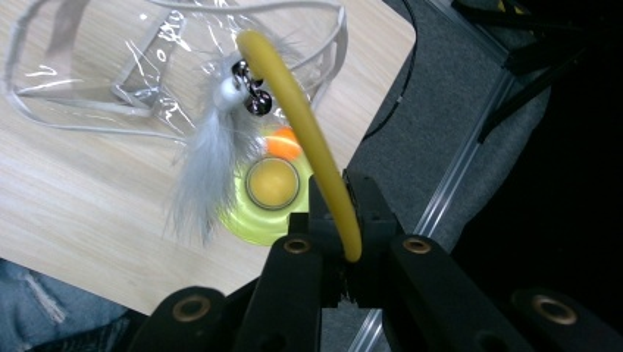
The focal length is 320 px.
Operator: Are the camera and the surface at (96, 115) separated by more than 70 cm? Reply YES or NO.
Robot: NO
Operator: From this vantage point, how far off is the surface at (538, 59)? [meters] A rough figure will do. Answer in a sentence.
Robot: The range from the camera to the surface at (538, 59) is 1.22 m.
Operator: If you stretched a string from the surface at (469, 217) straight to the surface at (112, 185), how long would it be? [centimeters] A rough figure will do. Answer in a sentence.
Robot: Taking depth into account, the surface at (469, 217) and the surface at (112, 185) are 132 cm apart.
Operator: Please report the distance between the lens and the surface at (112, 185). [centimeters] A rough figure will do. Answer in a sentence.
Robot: The z-distance from the camera to the surface at (112, 185) is 43 cm.
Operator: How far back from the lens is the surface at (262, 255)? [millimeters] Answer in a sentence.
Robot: Looking through the camera, the surface at (262, 255) is about 490 mm away.
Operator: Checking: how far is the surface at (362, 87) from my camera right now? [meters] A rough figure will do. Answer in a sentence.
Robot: The surface at (362, 87) lies at roughly 0.52 m from the camera.
